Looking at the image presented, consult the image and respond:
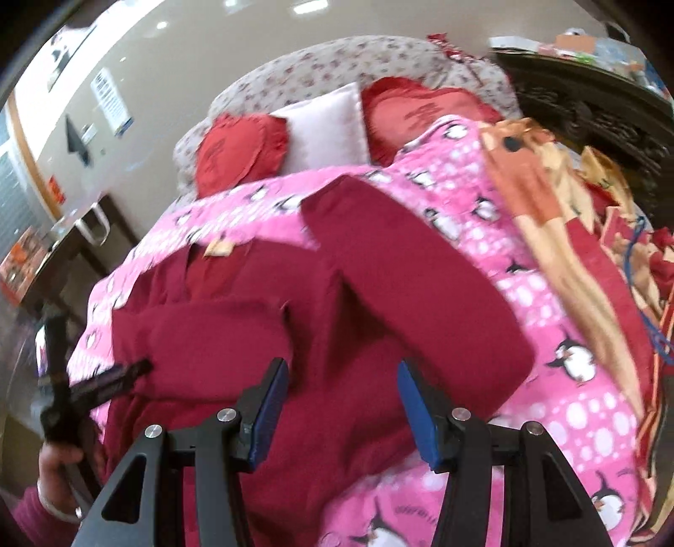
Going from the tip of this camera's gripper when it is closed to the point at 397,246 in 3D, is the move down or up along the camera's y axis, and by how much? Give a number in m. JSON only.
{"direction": "up", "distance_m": 0.080}

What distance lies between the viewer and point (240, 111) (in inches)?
27.56

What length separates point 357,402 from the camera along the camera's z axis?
0.539ft

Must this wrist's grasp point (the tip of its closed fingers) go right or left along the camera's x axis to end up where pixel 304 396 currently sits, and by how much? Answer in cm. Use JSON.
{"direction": "left", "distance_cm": 2.4}

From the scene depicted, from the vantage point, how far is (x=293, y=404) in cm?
16.8

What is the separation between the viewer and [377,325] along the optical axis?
0.208 meters

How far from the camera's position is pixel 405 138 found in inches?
23.59

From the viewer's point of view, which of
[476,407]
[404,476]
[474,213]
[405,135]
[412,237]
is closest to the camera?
[476,407]

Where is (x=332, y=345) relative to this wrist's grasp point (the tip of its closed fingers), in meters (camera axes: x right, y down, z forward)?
(-0.006, -0.002, 0.063)

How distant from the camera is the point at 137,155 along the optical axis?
1033 millimetres

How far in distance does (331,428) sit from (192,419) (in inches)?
5.58

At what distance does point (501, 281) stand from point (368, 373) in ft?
0.527

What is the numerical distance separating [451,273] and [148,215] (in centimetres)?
193.9

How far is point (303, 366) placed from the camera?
7.39 inches

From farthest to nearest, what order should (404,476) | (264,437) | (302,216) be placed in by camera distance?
(302,216)
(404,476)
(264,437)

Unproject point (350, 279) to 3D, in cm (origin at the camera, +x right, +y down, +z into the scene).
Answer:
(0.9, -1.5, 20.6)

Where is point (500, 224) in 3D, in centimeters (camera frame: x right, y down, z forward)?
(21.6, -9.9, 28.9)

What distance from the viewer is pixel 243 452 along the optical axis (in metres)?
0.060

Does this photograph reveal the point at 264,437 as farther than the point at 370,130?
No

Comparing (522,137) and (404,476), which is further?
(522,137)

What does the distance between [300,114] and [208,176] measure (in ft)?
1.130

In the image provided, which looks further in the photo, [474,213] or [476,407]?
[474,213]

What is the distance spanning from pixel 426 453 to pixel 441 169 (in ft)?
1.274

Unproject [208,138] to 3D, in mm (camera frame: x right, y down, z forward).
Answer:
(-460, -569, 705)

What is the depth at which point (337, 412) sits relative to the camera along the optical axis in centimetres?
16.0

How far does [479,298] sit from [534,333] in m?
0.102

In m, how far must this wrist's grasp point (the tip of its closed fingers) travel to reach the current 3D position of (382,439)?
0.064
